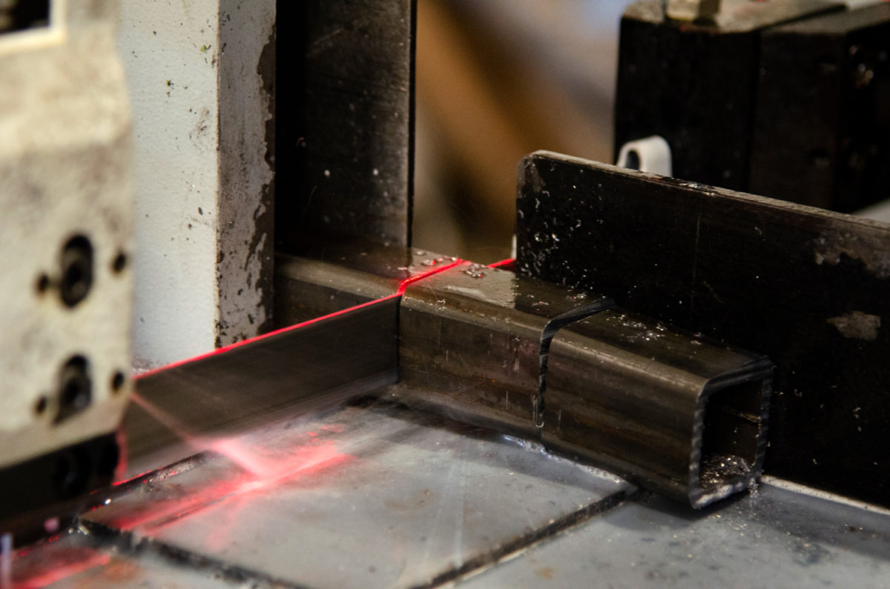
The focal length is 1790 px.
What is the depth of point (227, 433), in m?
0.79
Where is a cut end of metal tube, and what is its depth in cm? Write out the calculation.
Pixel: (730, 438)
Edge pixels: (707, 504), (749, 373)
Apparent size = √((749 - 707)² + (504 - 373)²) = 138 px
Actual size ≈ 6.0 cm
Depth = focal length × actual size / apparent size = 1790 × 6.0 / 138 = 77.8 cm
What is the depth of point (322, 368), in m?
0.83
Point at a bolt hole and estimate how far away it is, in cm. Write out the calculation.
Pixel: (76, 270)
Edge pixels: (72, 306), (80, 235)
Apparent size = √((80 - 72)² + (306 - 235)²) = 71 px
Actual size ≈ 2.2 cm
Depth = focal length × actual size / apparent size = 1790 × 2.2 / 71 = 55.5 cm
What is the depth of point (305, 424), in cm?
83.7
